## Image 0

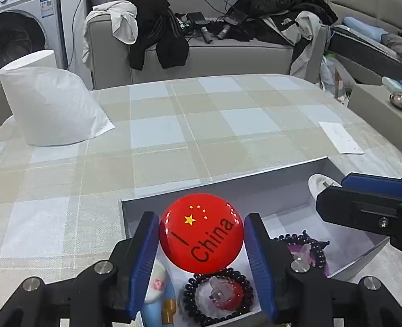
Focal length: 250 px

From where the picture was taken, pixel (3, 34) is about 86 centimetres away.
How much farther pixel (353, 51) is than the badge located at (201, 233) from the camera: 143 centimetres.
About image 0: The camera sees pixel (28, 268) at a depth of 17 centimetres.
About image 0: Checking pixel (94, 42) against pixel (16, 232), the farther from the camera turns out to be pixel (94, 42).
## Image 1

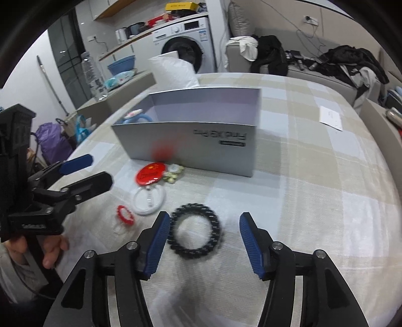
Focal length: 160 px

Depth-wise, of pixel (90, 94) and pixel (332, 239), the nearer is pixel (332, 239).
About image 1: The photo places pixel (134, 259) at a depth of 6 centimetres.
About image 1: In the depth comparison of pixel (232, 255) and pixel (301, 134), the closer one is pixel (232, 255).
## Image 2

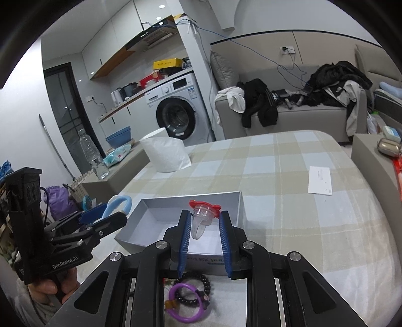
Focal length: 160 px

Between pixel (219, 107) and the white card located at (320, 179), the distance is 103 centimetres.
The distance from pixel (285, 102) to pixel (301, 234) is 114 centimetres.
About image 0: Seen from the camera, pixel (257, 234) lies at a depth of 10 centimetres.
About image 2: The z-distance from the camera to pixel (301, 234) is 18 centimetres.
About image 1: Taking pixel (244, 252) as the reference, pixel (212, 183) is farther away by 5 centimetres.
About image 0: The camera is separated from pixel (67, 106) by 30 centimetres.
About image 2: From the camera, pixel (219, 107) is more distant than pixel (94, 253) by 86 centimetres.
